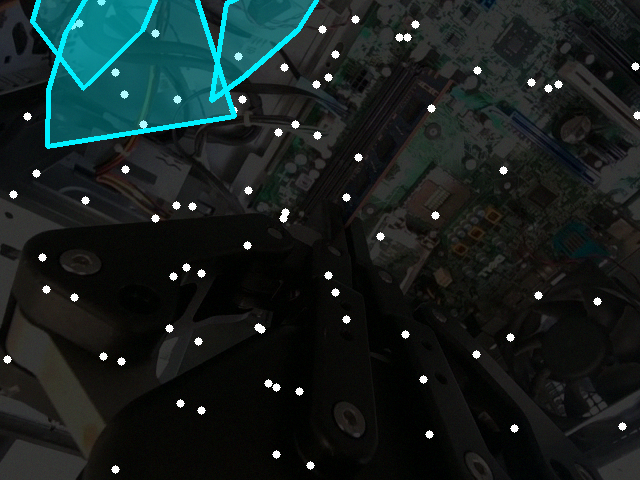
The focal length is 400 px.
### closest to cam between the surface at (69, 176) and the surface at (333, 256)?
surface at (333, 256)

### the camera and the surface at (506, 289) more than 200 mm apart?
Yep.

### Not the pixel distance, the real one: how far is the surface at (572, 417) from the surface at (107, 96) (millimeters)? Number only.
371

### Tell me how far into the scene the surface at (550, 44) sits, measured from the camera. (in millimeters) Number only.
250

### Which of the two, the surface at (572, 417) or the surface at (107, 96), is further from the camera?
surface at (107, 96)

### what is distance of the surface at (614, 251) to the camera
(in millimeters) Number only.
298

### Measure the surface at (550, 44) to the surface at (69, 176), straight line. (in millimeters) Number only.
337

